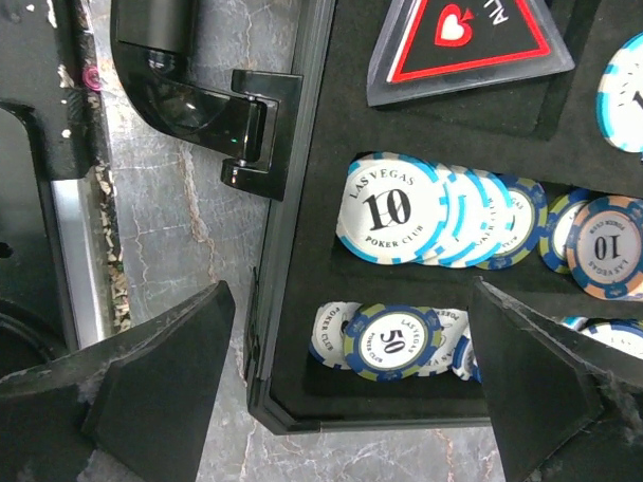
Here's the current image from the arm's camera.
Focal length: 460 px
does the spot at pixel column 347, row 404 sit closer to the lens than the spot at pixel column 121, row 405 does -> No.
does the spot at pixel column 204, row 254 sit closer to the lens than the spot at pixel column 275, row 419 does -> No.
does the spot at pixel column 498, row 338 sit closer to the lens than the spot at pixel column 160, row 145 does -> Yes.
